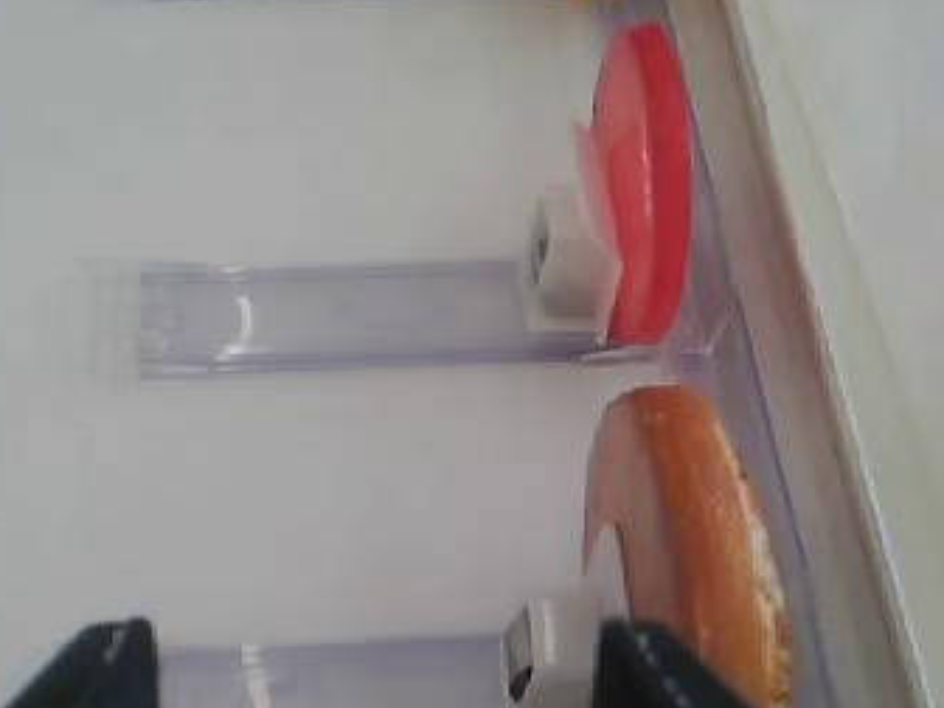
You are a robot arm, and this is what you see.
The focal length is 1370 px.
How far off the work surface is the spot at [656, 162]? 7.3 centimetres
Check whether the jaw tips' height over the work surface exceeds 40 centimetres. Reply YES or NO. NO
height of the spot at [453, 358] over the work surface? 0.0 centimetres
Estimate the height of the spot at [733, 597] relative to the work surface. 9.6 centimetres
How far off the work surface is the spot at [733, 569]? 9.7 centimetres
